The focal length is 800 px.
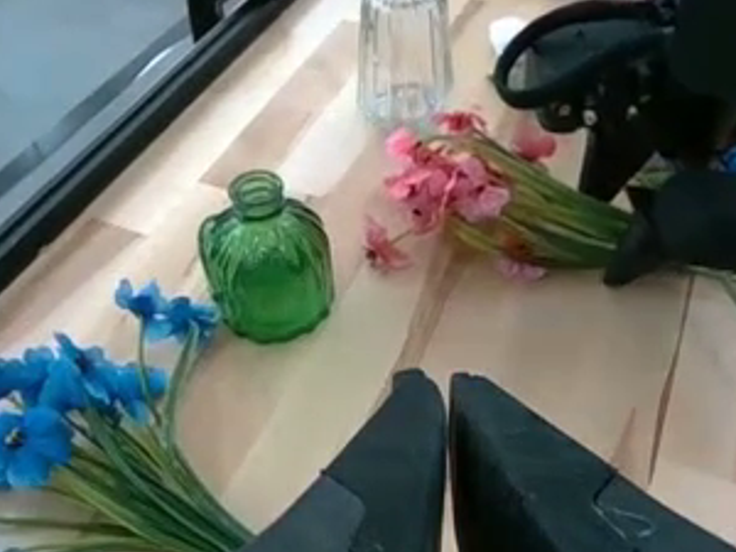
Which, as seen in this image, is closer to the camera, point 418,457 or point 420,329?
point 418,457

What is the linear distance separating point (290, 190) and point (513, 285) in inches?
6.23

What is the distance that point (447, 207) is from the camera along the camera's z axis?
1.489 feet

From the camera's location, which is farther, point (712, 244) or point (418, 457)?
point (712, 244)

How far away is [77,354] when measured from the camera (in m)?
0.348

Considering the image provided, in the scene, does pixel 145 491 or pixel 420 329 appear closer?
pixel 145 491

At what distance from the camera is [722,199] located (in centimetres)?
33.0

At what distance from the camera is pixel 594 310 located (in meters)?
0.427

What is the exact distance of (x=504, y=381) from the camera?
398mm

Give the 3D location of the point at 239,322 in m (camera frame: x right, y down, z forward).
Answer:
(-0.067, 0.024, 0.415)

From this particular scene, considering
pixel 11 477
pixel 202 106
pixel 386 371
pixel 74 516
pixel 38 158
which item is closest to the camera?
pixel 11 477

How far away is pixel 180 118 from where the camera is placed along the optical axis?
568 millimetres

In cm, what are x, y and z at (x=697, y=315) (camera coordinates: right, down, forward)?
(17.5, 2.1, 42.0)

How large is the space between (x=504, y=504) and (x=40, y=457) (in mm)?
296

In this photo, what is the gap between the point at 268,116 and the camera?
1.848ft

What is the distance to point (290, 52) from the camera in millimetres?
623

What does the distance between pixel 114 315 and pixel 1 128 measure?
1.874m

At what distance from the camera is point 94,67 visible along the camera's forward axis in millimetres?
2262

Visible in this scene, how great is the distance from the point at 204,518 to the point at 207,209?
0.218m

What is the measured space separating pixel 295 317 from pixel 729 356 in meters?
0.222

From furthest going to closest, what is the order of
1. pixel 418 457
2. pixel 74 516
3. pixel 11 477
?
pixel 74 516
pixel 11 477
pixel 418 457

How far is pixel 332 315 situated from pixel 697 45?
0.750 ft

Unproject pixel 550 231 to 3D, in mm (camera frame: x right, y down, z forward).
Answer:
(101, -24, 440)
